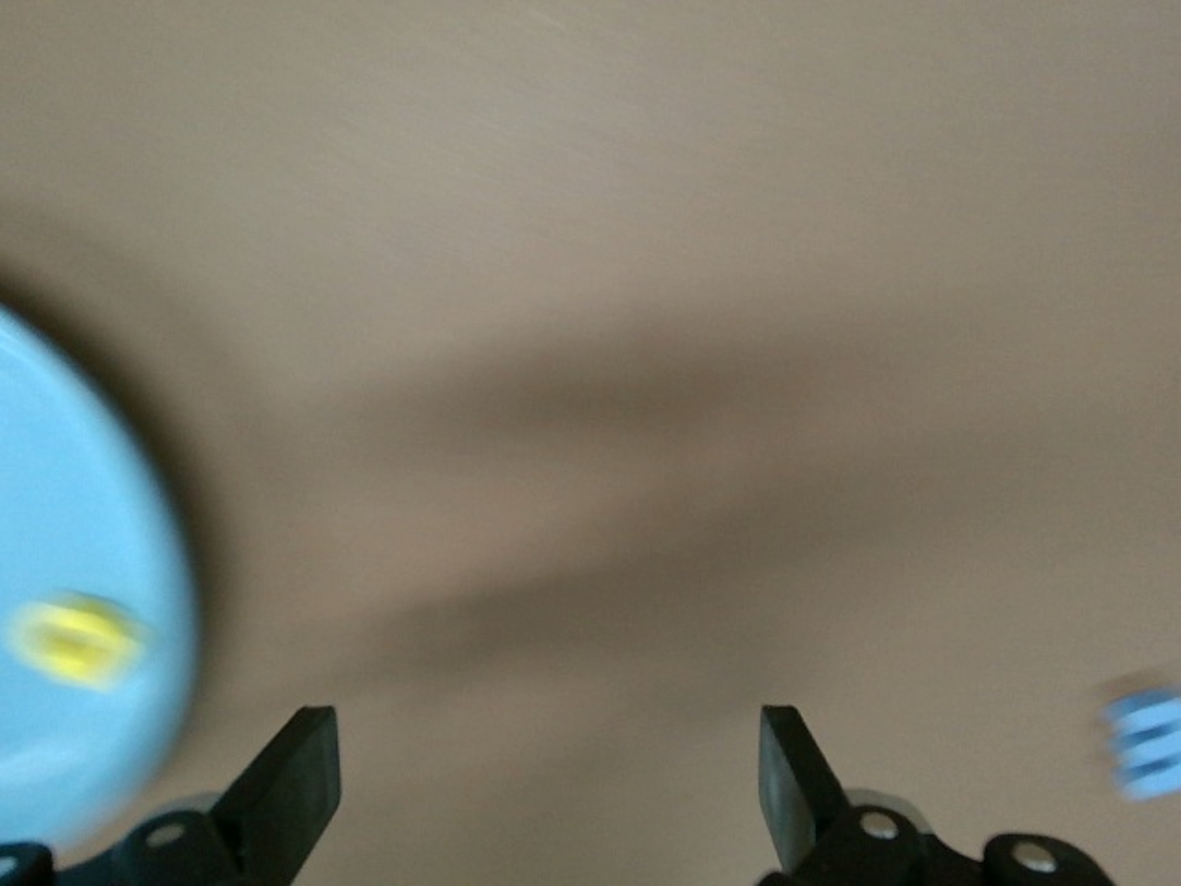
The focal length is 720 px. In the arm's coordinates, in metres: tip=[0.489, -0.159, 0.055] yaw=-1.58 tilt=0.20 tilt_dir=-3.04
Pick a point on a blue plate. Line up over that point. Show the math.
Blue plate: pixel (96, 571)
Going straight down, the gripper lands at: (558, 589)
Offset right in the image ≈ -0.135 m
Offset up in the image ≈ 0.016 m
Image right, in the arm's axes = (cos(yaw), sin(yaw)) = (cos(-1.58), sin(-1.58)) = (-0.009, -1.000)
Image up, in the arm's axes = (-sin(yaw), cos(yaw)) = (1.000, -0.009)
Move = offset right * image right + offset up * image up = -0.135 * (-0.009, -1.000) + 0.016 * (1.000, -0.009) = (0.017, 0.135) m
New position = tip + move = (0.489, -0.159) + (0.017, 0.135) = (0.506, -0.024) m
Length of the move = sqrt(0.017^2 + 0.135^2) = 0.136 m
Lined up to begin with (within 0.02 m)? 0.136 >= 0.02, so no
